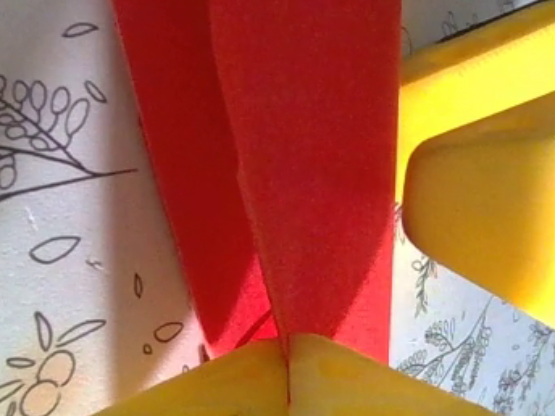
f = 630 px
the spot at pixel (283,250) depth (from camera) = 9.8 cm
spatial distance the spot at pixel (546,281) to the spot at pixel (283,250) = 3.8 cm
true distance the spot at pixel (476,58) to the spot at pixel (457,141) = 4.0 cm
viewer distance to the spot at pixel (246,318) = 10.3 cm
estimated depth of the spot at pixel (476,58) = 11.5 cm
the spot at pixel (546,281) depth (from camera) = 7.9 cm
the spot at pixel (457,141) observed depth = 8.3 cm
